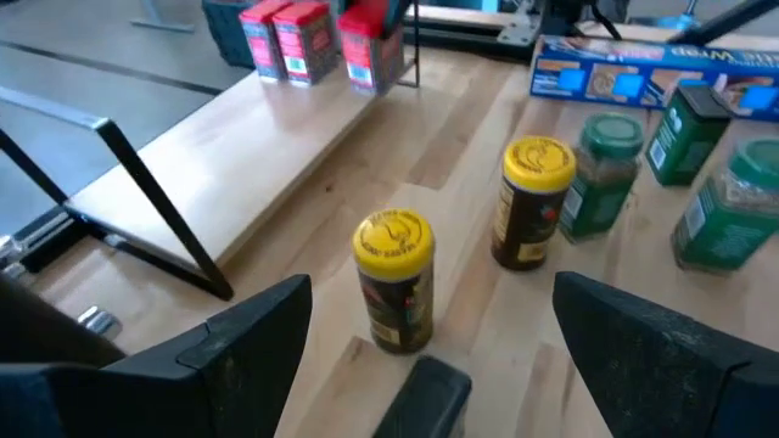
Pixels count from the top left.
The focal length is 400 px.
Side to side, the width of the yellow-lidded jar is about 5 cm.
